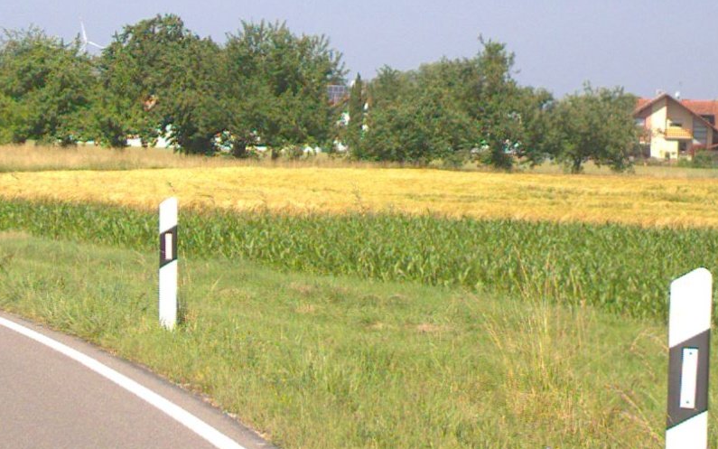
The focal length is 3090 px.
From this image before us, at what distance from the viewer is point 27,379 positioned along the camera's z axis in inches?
744

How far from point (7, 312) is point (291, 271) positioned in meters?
21.4

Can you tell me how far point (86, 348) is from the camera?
846 inches

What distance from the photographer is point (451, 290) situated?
42.7 metres

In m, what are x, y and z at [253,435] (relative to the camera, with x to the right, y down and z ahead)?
(-0.53, 1.04, 15.38)

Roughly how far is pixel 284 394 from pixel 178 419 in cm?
143

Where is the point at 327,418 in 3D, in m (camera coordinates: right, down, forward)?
(-0.16, 0.98, 15.72)

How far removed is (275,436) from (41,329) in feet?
26.7

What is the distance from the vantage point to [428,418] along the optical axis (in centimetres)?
1699

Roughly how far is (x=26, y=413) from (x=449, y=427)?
2297mm

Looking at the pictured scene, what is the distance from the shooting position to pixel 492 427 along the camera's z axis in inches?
673

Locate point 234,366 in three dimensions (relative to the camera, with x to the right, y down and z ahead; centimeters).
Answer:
(-76, 86, 1886)

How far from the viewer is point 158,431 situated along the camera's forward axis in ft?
51.4

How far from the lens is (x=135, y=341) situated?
21390mm

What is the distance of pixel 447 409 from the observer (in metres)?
17.4

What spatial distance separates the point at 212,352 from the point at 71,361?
42.0 inches

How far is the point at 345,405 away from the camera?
16670mm
